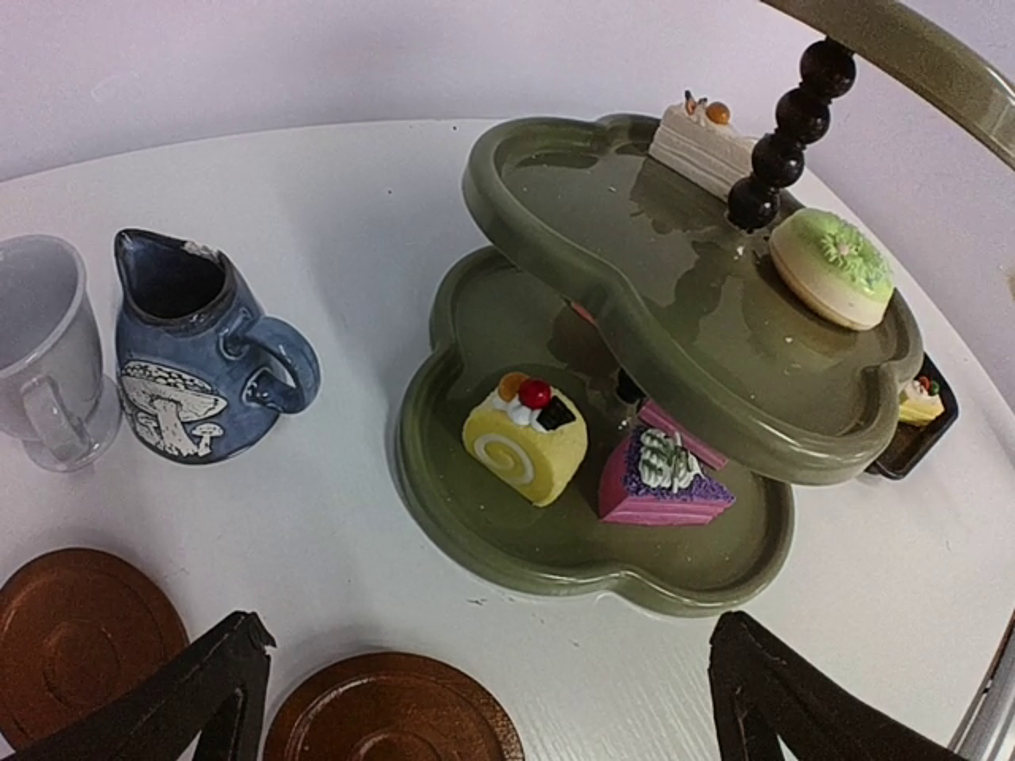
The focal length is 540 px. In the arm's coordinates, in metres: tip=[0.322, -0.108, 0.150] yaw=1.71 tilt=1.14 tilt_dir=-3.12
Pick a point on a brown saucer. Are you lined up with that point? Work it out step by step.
Brown saucer: at (383, 706)
Where the gripper would land if lowered straight down: (410, 700)
Error right in the picture ≈ -0.012 m
Error up in the picture ≈ -0.003 m
Picture right, in the arm's axes = (cos(yaw), sin(yaw)) = (cos(1.71), sin(1.71)) = (-0.139, 0.990)
Picture up, in the arm's axes = (-sin(yaw), cos(yaw)) = (-0.990, -0.139)
Move = error right × picture right + error up × picture up = -0.012 × (-0.139, 0.990) + (-0.003) × (-0.990, -0.139) = (0.005, -0.011) m
New position = tip + move = (0.322, -0.108) + (0.005, -0.011) = (0.327, -0.119) m
Distance to move = √(0.005² + (-0.011)²) = 0.012 m
Lined up (within 0.02 m)? 0.012 < 0.02, so yes
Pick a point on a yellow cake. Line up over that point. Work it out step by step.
Yellow cake: at (527, 432)
Where the gripper would land if lowered straight down: (410, 700)
Error right in the picture ≈ 0.041 m
Error up in the picture ≈ 0.117 m
Picture right, in the arm's axes = (cos(yaw), sin(yaw)) = (cos(1.71), sin(1.71)) = (-0.139, 0.990)
Picture up, in the arm's axes = (-sin(yaw), cos(yaw)) = (-0.990, -0.139)
Move = error right × picture right + error up × picture up = 0.041 × (-0.139, 0.990) + 0.117 × (-0.990, -0.139) = (-0.122, 0.024) m
New position = tip + move = (0.322, -0.108) + (-0.122, 0.024) = (0.200, -0.084) m
Distance to move = √((-0.122)² + 0.024²) = 0.124 m
Lined up already (within 0.02 m)? 0.124 ≥ 0.02, so no
